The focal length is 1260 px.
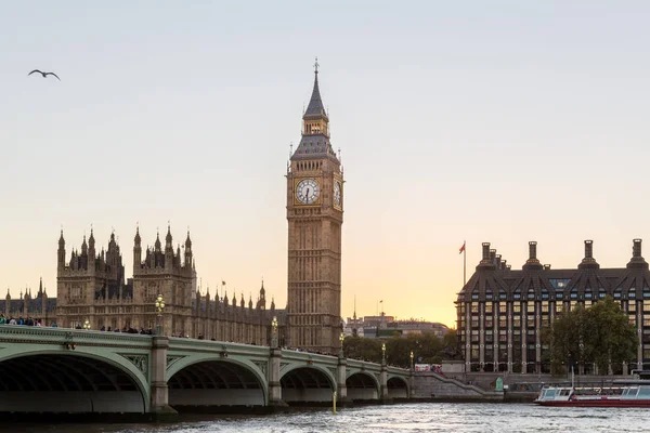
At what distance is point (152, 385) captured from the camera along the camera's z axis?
250 ft

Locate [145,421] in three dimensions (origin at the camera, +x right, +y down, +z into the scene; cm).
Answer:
(-1081, 1237, 7588)

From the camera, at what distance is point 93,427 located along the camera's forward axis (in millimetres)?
74625

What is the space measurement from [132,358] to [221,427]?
7438 mm

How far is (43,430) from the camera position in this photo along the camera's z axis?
2835 inches

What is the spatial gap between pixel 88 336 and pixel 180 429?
8577 millimetres

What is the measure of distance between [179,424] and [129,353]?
6372 millimetres

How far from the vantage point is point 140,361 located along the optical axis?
249ft

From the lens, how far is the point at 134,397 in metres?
77.6

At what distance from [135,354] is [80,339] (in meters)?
7.32

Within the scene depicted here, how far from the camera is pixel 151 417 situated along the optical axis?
249 feet

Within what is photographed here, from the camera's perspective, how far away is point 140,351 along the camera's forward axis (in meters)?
75.4

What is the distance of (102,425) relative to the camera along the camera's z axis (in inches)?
2977

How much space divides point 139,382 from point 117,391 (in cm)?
391

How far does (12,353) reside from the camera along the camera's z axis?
62969 millimetres

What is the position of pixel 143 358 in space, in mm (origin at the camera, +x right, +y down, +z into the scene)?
(-10964, 8608, 76062)

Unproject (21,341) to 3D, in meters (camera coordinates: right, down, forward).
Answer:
(-15.40, 6.34, 63.78)

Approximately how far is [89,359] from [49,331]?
7.16 m
